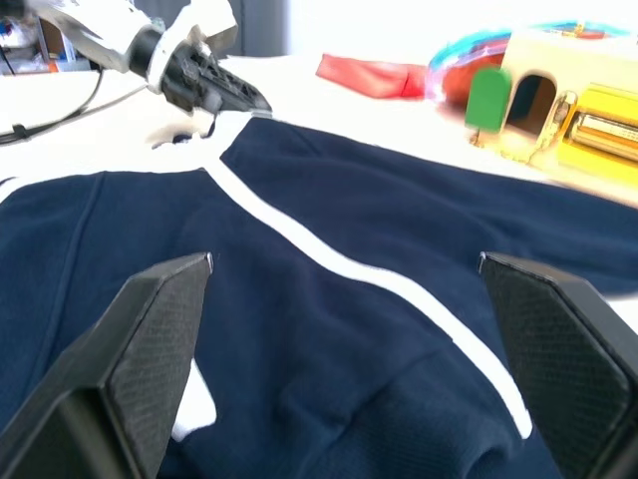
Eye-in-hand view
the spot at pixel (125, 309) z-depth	6.7 centimetres
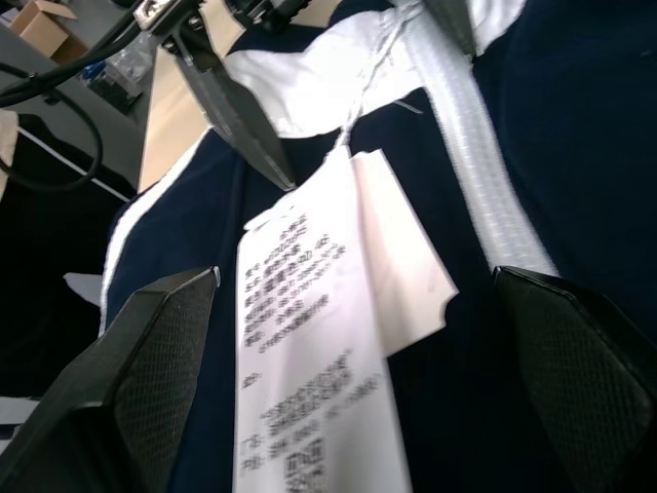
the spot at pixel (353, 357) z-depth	10.1 centimetres
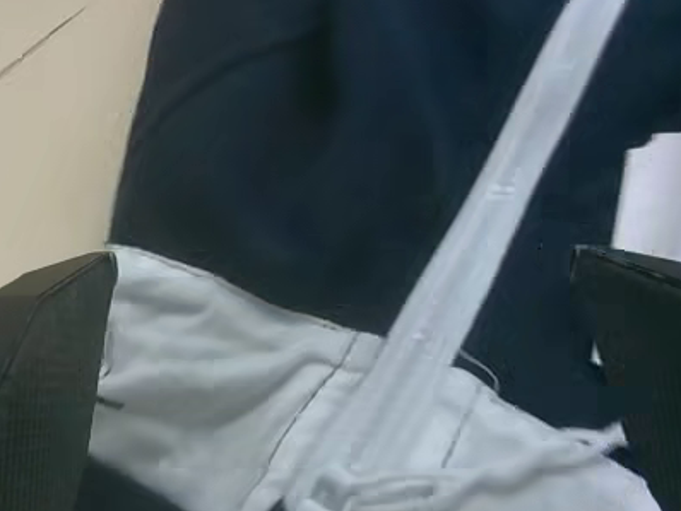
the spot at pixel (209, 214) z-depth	15.0 centimetres
